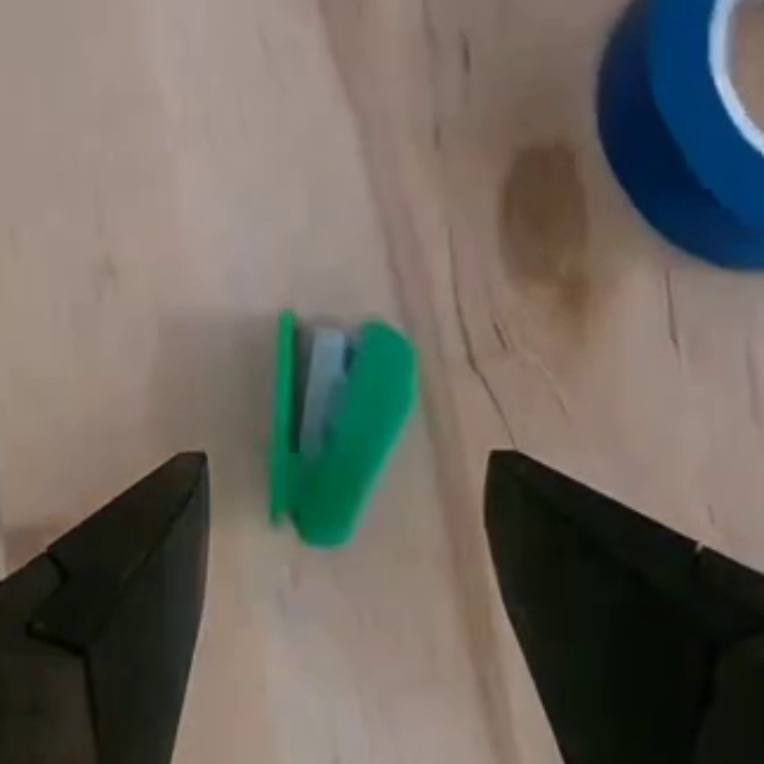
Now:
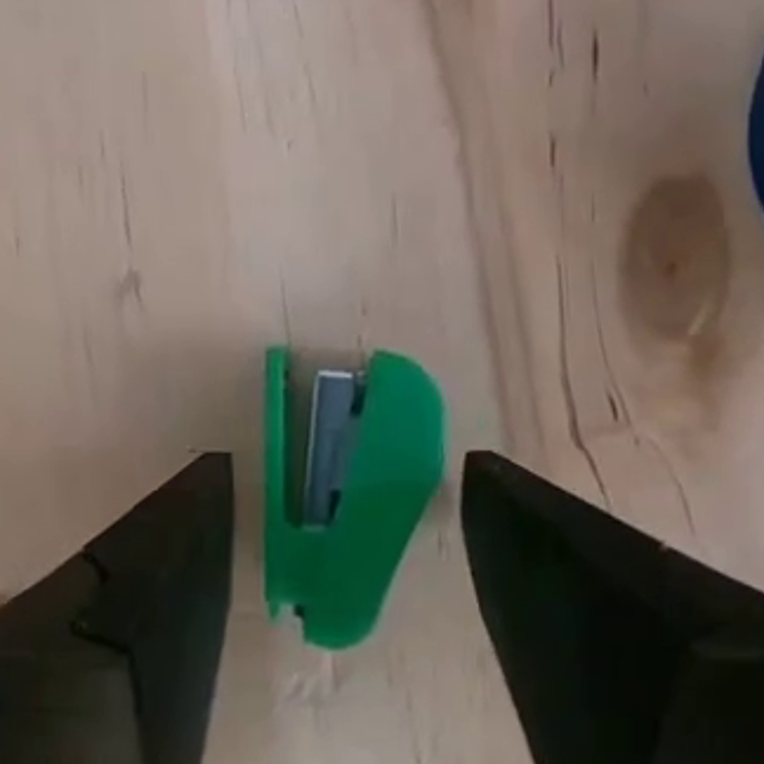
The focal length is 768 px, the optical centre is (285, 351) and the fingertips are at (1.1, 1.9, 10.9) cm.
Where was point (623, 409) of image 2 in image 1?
[509, 340]
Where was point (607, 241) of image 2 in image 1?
[486, 206]
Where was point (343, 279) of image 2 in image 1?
[277, 255]
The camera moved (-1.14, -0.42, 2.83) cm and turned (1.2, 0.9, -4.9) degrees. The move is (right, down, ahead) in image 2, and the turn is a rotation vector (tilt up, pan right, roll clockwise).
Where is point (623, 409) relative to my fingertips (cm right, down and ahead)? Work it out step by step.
Match in image 1: (509, 340)
Lens distortion: small
Corrected for the turn = (509, 340) rotated by (-1.2, -0.9, 4.9) degrees = (495, 375)
Shift in x = 495 - 623 = -128 px
Pixels from centre = 495 - 285 = 210 px
Depth = (focal length * move right - pixels from centre * move ahead) / shift = (768 * (-1.14) - 210 * 2.83) / (-128) = (-875.52 - 594.3) / (-128) = -1469.82 / (-128) = 11.5 cm
Right of the camera = (x - centre x) * depth / focal length = (623 - 285) * 11.5 / 768 = 5.1 cm
Down from the camera = (y - centre y) * depth / focal length = (409 - 351) * 11.5 / 768 = 0.9 cm
Offset = (right, down, depth) - fingertips = (5.1, 0.9, 11.5) - (1.1, 1.9, 10.9) = (4.0, -1.0, 0.6) cm
Between the fingers? maybe
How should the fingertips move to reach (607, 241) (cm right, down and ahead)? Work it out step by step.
Match in image 1: (486, 206)
Lens distortion: small
Corrected for the turn = (486, 206) rotated by (-1.2, -0.9, 4.9) degrees = (483, 240)
Shift in x = 483 - 607 = -124 px
Pixels from centre = 483 - 285 = 198 px
Depth = (focal length * move right - pixels from centre * move ahead) / shift = (768 * (-1.14) - 198 * 2.83) / (-124) = (-875.52 - 560.34) / (-124) = -1435.86 / (-124) = 11.6 cm
Right of the camera = (x - centre x) * depth / focal length = (607 - 285) * 11.6 / 768 = 4.9 cm
Down from the camera = (y - centre y) * depth / focal length = (241 - 351) * 11.6 / 768 = -1.7 cm
Offset = (right, down, depth) - fingertips = (4.9, -1.7, 11.6) - (1.1, 1.9, 10.9) = (3.8, -3.6, 0.7) cm
Between the fingers? no
